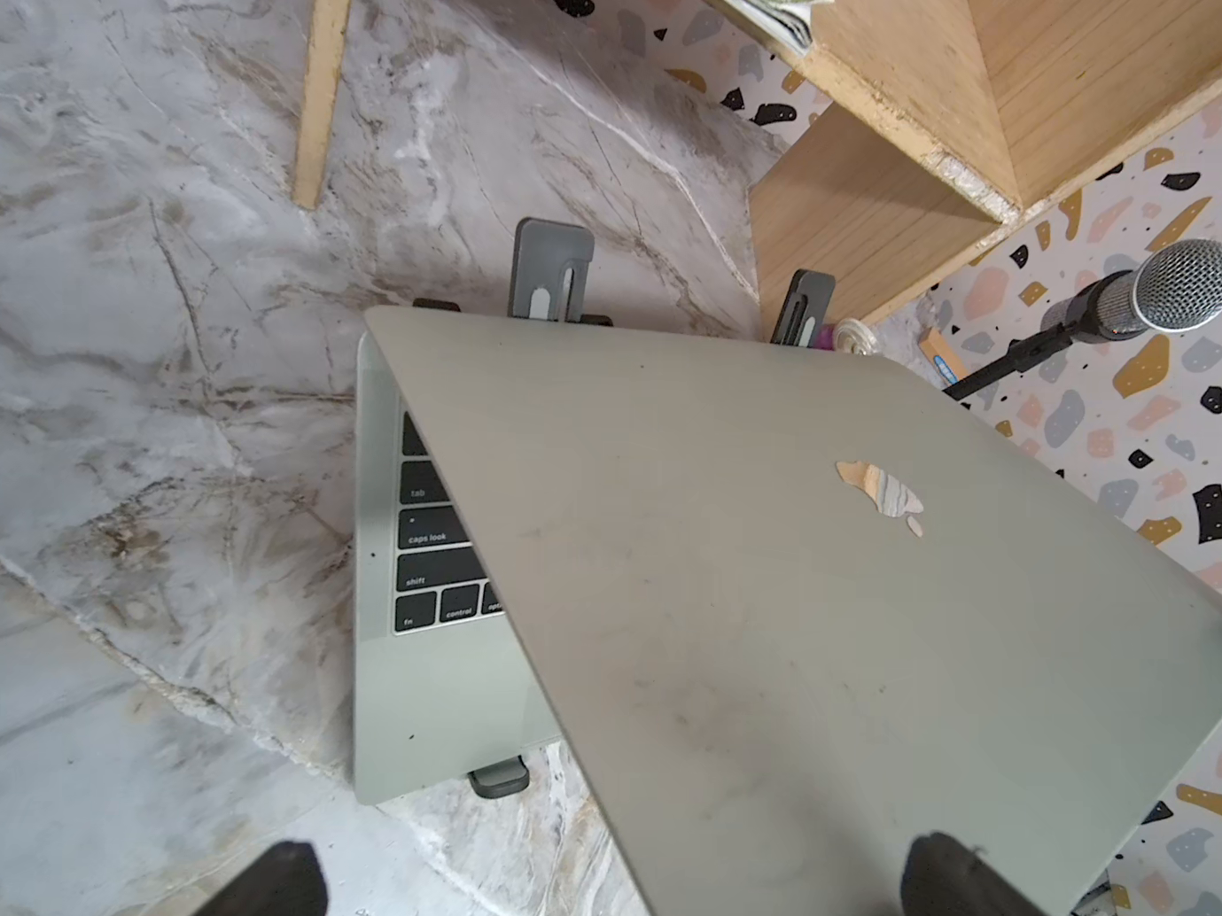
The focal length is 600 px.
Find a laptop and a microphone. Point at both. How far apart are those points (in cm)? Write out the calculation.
Laptop: at (856, 645), depth ~ 15.0 cm
Microphone: at (1163, 298), depth ~ 36.5 cm
Difference across the image ~ 31.9 cm
Depth difference = 36.5 - 15.0 = 21.5 cm
Straight-line distance = sqrt(difference across the image**2 + depth difference**2) = sqrt(31.9**2 + 21.5**2) = 38.5 cm
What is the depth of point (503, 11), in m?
0.467
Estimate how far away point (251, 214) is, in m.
0.331
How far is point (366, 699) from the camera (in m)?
0.257
